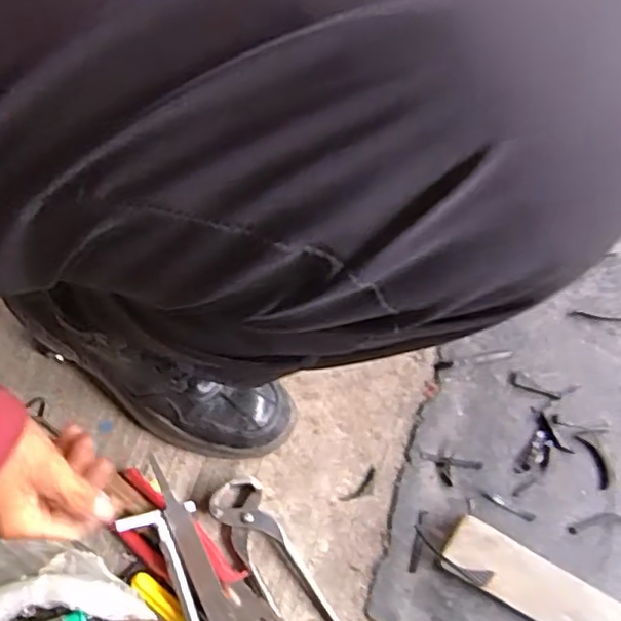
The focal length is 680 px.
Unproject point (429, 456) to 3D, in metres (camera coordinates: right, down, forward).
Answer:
(0.097, 0.124, 0.576)

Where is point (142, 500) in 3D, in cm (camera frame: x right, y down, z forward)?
(-13.5, 15.2, 51.9)

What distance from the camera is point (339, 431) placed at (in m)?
0.581

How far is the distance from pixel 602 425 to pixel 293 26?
0.505 m

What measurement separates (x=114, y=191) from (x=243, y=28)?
55mm

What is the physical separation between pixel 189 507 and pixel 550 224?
409 mm

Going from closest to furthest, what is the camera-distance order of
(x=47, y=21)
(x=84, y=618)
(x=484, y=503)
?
(x=47, y=21), (x=84, y=618), (x=484, y=503)

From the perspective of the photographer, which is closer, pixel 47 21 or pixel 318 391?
pixel 47 21

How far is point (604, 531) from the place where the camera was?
56.2 centimetres

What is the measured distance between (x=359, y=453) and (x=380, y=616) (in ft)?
0.434

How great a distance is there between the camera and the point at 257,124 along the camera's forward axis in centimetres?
18.6

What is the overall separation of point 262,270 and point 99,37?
77 mm

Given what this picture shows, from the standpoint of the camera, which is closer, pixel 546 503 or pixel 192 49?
pixel 192 49

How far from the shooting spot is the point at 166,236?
8.08 inches

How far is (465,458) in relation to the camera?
1.885ft

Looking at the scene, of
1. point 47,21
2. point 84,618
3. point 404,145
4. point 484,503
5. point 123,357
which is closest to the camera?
point 404,145

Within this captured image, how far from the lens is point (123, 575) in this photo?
51.3 centimetres

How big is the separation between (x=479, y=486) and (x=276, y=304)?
0.417 meters

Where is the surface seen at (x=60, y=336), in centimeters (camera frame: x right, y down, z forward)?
(-20.2, 2.1, 53.3)

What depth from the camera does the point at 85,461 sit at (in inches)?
17.85

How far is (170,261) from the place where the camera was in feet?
0.700

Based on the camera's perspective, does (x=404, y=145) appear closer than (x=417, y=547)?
Yes

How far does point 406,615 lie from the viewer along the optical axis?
0.523 metres
